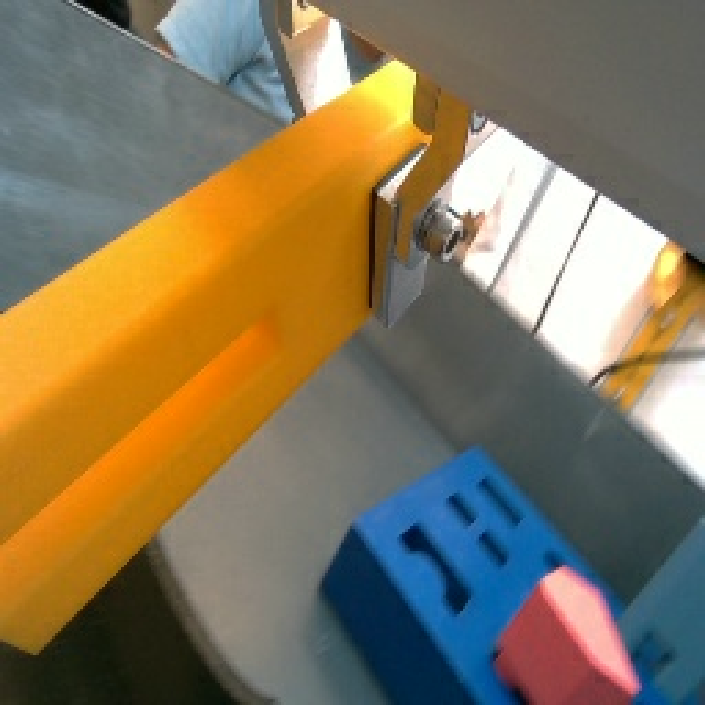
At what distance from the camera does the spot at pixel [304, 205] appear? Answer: It's roughly 10.1 cm from the lens.
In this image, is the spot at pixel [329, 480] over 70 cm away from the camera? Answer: no
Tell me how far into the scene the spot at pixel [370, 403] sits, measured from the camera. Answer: It's 51.3 cm away.
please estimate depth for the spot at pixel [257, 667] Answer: The depth is 23.3 cm.
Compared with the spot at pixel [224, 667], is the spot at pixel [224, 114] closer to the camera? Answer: no
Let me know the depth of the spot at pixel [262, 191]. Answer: Roughly 10.2 cm.
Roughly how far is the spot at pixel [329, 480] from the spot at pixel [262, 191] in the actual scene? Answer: Roughly 29.7 cm.
